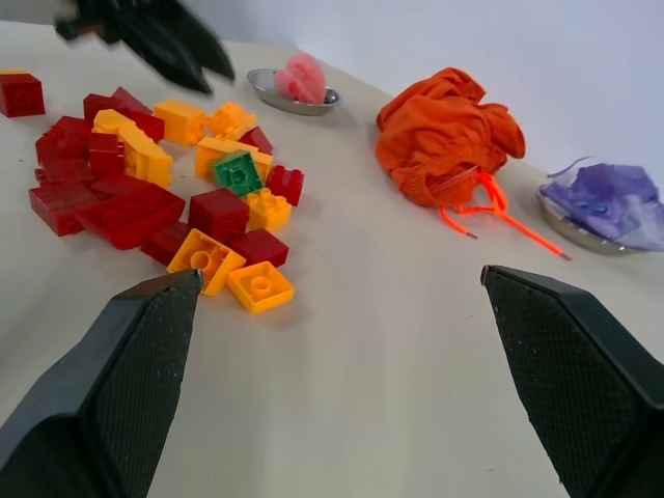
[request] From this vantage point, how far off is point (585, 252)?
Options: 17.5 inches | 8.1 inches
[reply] 17.5 inches
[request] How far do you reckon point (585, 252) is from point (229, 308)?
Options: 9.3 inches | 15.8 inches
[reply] 15.8 inches
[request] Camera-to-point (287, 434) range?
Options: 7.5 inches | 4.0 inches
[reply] 7.5 inches
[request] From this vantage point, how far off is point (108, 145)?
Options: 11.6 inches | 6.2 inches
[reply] 11.6 inches
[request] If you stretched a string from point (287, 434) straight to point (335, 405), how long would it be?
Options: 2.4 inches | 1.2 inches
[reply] 1.2 inches
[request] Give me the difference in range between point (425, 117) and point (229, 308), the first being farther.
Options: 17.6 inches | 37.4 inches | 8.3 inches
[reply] 8.3 inches
